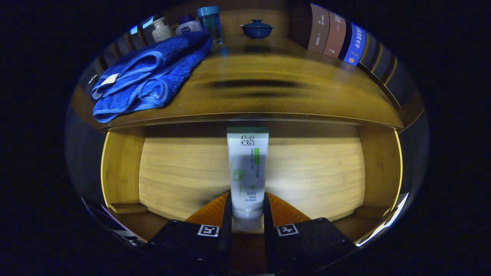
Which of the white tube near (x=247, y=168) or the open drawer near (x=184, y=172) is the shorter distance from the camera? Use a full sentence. Weighing the white tube near (x=247, y=168) against the open drawer near (x=184, y=172) for camera distance, the nearer is the white tube.
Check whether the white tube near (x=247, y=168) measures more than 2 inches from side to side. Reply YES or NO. NO
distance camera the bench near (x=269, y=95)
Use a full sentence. The z-distance from the camera to the bench near (x=269, y=95) is 3.7 inches.
